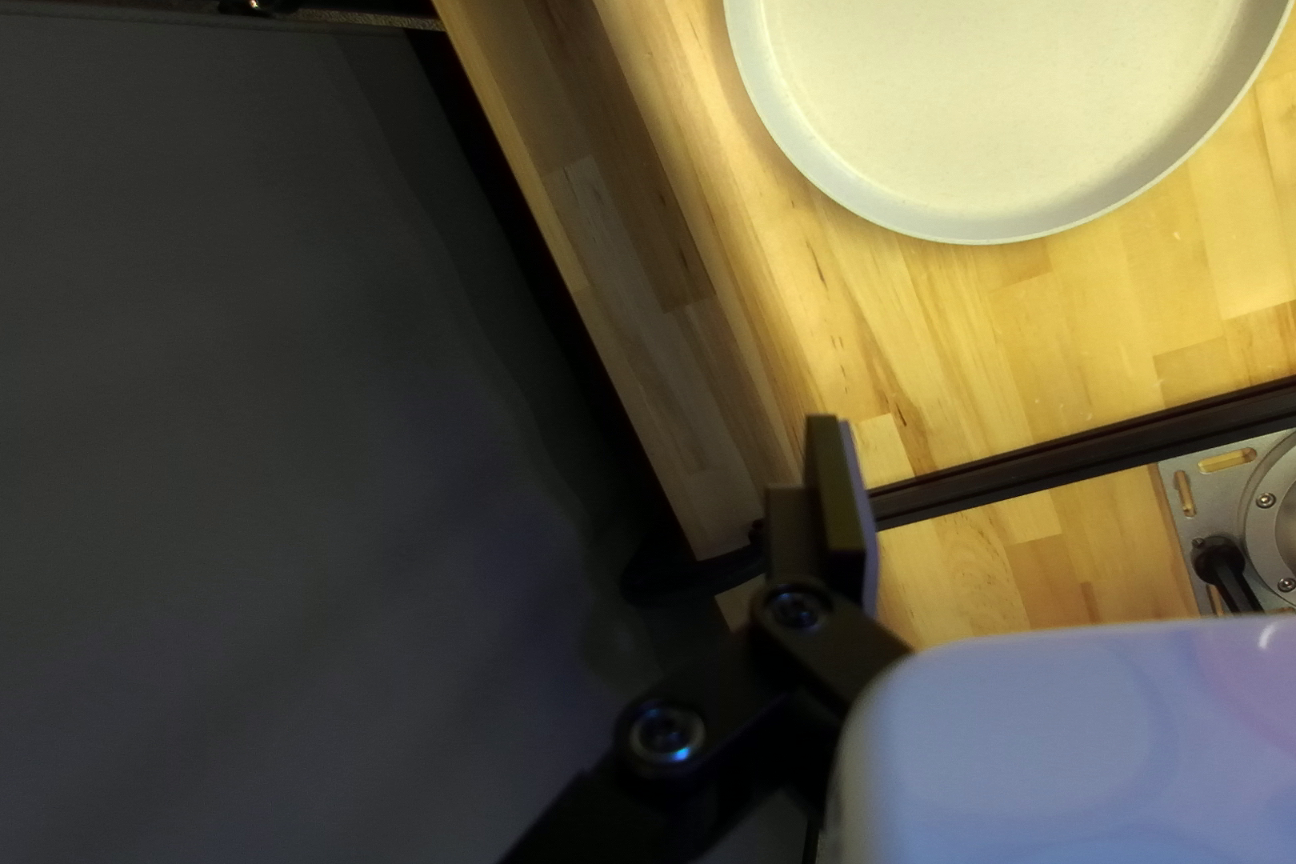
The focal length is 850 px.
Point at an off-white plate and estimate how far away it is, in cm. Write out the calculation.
Pixel: (982, 118)
Opposite edges: (764, 122), (1220, 122)
Size in the image = 1220 − 764 = 456 px
True size ≈ 21.4 cm
Depth = focal length × true size ÷ size in the image = 850 × 21.4 ÷ 456 = 39.9 cm
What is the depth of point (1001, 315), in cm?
45.6
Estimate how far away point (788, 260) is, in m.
0.467
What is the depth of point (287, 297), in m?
0.446
